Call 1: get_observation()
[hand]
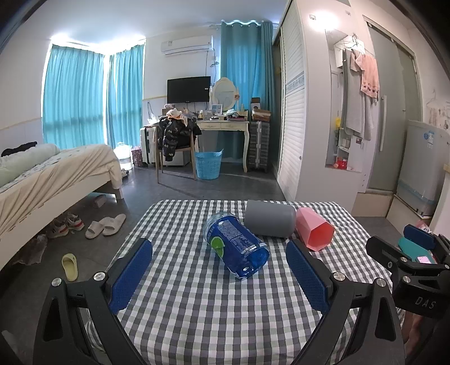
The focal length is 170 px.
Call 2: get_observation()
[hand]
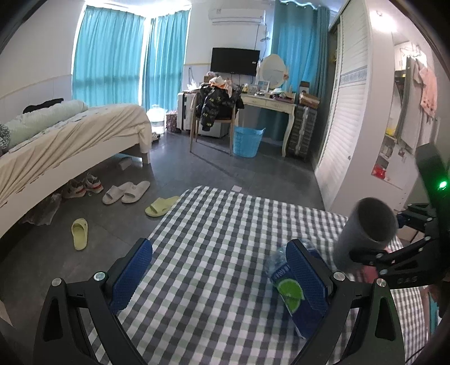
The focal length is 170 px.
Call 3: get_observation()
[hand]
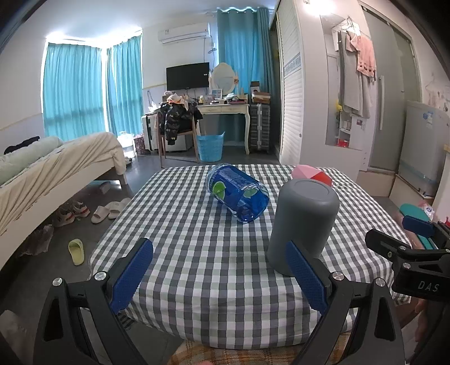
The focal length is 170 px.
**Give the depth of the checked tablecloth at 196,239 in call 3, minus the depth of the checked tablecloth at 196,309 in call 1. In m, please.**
0.05m

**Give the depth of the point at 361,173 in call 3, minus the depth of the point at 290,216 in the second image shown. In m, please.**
0.83m

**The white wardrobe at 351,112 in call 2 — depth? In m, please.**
Around 0.90m

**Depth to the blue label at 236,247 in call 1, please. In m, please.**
Around 0.24m

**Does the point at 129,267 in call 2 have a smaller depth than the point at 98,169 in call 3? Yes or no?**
Yes

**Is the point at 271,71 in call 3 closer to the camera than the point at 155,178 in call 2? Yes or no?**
No

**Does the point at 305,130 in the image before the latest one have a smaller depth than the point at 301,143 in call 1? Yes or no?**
No

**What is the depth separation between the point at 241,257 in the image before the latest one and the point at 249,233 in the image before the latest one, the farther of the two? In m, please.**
Around 0.04m

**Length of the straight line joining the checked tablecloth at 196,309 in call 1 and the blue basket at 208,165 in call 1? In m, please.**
Around 1.90m

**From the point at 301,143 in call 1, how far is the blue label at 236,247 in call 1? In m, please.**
Around 1.19m

